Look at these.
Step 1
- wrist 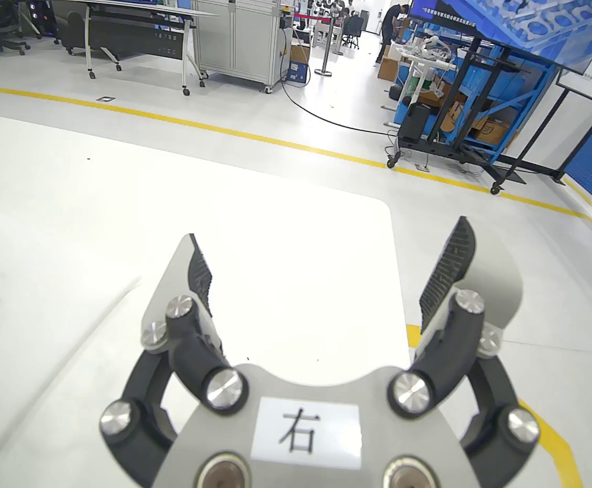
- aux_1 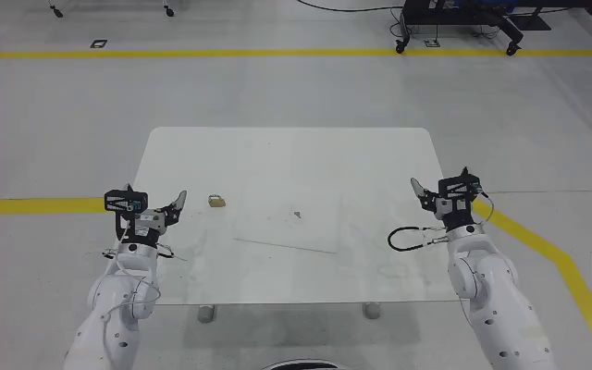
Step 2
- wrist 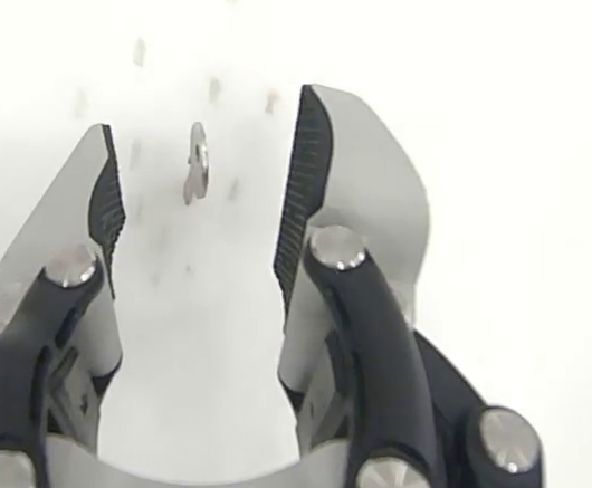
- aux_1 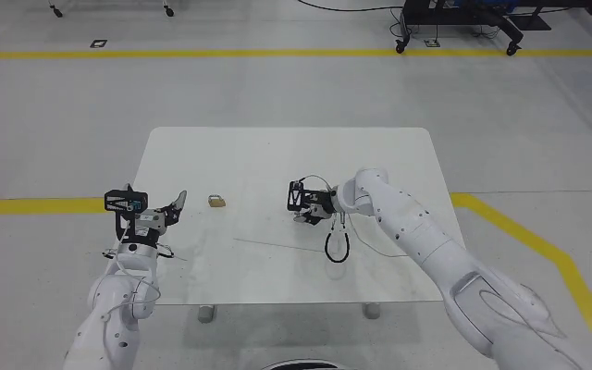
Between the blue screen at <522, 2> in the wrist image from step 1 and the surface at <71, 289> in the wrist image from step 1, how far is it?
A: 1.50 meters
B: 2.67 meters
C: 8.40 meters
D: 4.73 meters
B

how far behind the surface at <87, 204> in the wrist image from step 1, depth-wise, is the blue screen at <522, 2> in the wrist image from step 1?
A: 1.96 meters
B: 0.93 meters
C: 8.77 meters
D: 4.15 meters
B

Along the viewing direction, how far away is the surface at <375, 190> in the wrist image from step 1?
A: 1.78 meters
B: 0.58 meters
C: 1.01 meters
A

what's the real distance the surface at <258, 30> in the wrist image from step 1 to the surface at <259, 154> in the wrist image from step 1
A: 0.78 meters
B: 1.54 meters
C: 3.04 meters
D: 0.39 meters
B

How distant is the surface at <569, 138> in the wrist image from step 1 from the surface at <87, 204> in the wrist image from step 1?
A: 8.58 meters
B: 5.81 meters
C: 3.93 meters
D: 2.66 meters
C

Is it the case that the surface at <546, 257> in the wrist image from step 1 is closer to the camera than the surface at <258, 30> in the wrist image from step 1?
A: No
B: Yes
B

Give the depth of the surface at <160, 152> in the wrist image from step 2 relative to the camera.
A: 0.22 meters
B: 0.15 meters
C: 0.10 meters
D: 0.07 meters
B

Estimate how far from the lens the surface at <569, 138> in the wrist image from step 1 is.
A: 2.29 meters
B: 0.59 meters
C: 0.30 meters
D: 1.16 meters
A

